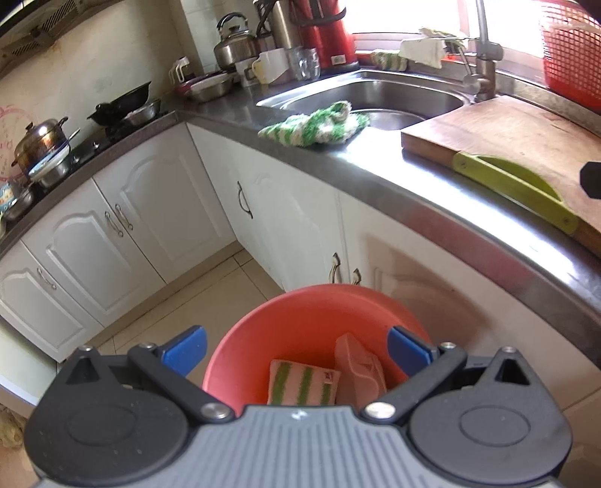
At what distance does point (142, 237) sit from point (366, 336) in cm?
95.9

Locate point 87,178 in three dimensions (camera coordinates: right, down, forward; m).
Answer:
(-0.705, -0.273, 0.711)

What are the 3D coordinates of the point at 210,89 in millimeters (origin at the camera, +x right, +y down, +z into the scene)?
(-260, -507, 690)

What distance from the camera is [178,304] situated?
3.661 ft

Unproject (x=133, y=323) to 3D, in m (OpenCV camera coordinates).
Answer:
(-0.744, 0.285, 1.090)

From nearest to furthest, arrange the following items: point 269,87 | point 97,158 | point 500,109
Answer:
point 500,109 < point 269,87 < point 97,158

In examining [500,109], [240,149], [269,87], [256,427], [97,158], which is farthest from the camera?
[97,158]

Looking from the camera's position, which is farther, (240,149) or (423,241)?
(240,149)

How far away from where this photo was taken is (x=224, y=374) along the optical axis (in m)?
0.25

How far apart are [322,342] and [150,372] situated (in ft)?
0.87

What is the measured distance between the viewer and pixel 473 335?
251 millimetres

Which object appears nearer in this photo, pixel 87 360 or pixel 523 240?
pixel 87 360

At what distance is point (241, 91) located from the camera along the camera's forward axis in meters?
0.68

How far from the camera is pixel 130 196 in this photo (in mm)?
847

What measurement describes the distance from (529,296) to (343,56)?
722 millimetres

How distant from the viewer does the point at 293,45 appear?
0.65 m

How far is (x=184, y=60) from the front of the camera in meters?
0.89

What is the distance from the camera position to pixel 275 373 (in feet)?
1.03

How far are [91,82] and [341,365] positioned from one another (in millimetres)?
1400

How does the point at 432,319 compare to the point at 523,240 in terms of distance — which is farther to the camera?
the point at 432,319

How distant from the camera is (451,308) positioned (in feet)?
0.88

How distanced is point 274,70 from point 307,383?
72.3cm

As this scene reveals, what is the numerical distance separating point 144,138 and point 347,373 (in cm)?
90.3
